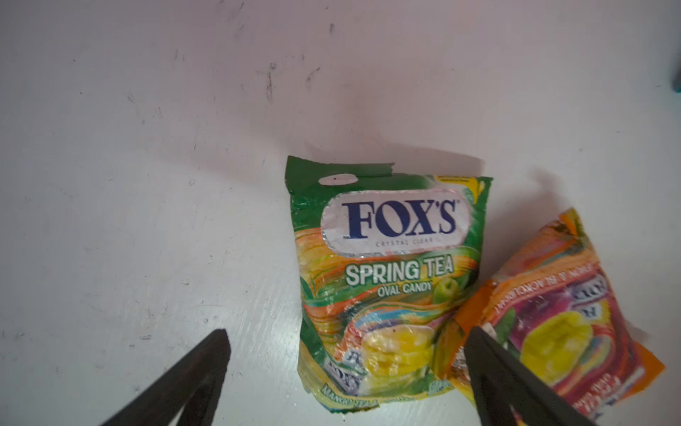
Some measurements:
Q: distance camera the green Spring Tea pouch @ x=386, y=280
(in inches)
A: The green Spring Tea pouch @ x=386, y=280 lies at roughly 5.5 inches from the camera.
Q: Need the left-right offset of the orange pouch @ x=552, y=331 wrt the fingertips. (in inches)
A: The lateral shift required before the jaws line up with the orange pouch @ x=552, y=331 is 5.2 inches right.
Q: How far is the green Spring Tea pouch @ x=386, y=280 laterally from where the fingertips are, in inches?
A: Lining my fingers up with the green Spring Tea pouch @ x=386, y=280 takes a sideways move of 1.1 inches right.
Q: Would moving the gripper 3 inches in its pointing direction leave it still before the orange pouch @ x=552, y=331?
A: no
